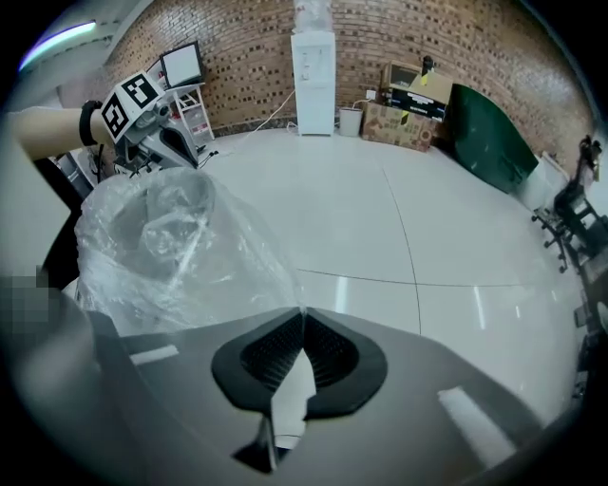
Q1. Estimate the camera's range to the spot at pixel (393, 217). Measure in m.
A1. 0.476 meters

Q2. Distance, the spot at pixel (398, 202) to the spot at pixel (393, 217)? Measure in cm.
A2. 10.8 centimeters

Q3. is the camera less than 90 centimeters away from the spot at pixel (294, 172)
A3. Yes

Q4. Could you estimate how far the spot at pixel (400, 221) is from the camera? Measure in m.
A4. 0.463 meters

